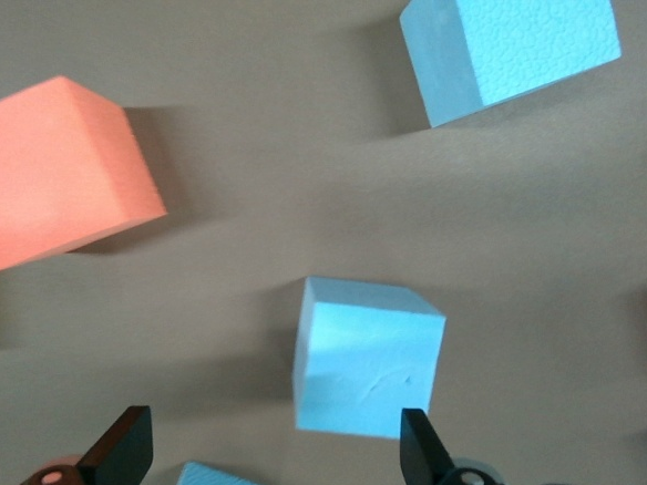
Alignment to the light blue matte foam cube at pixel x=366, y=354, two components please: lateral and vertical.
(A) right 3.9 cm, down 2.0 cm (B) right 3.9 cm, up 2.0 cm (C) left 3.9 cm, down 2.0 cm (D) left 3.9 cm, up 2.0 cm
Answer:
B
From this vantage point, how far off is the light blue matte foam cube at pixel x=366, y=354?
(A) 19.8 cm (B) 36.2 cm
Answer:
A
